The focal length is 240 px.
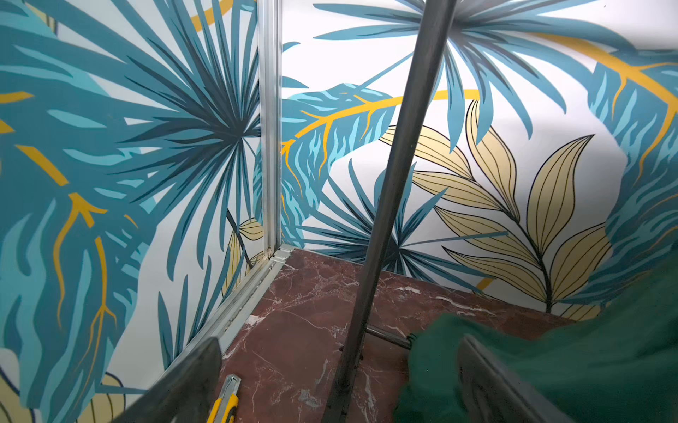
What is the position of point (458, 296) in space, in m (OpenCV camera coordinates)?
(0.263, 0.176, 0.520)

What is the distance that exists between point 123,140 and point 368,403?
0.418 meters

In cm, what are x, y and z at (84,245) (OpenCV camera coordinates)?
(-24.9, 3.2, 23.3)

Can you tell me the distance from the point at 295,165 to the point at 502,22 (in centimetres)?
43.6

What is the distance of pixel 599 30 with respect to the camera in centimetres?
35.4

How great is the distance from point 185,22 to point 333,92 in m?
0.251

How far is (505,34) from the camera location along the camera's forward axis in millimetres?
379

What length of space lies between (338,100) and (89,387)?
0.522 m

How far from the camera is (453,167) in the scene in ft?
1.543

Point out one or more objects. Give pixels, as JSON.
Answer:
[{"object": "green shirt", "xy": [587, 359]}]

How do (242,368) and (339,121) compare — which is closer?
(242,368)

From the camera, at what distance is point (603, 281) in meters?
0.485

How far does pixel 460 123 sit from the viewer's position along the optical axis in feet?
1.441

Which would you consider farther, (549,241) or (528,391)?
(549,241)

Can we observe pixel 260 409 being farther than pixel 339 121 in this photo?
No

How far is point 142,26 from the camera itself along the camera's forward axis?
9.52 inches

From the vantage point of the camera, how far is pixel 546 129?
1.356 ft

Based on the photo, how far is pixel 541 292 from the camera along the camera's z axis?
523mm
